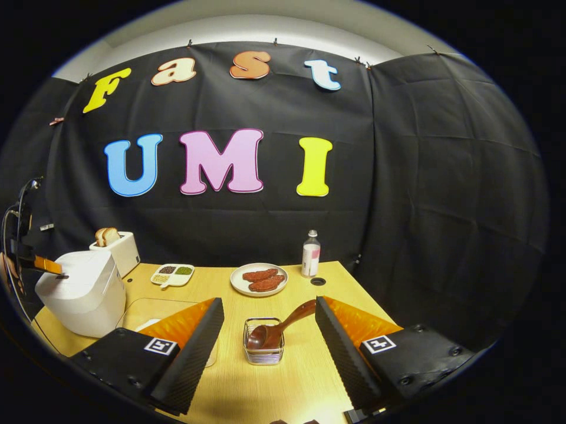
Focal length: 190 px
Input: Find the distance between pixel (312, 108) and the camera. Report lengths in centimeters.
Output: 78 centimeters
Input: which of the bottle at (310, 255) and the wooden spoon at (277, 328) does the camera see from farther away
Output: the bottle
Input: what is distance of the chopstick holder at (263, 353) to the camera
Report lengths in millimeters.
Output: 240 millimeters
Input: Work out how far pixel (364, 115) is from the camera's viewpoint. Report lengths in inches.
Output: 33 inches
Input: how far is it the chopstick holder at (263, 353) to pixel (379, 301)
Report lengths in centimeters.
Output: 84 centimeters
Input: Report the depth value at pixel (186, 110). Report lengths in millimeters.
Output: 631 millimeters
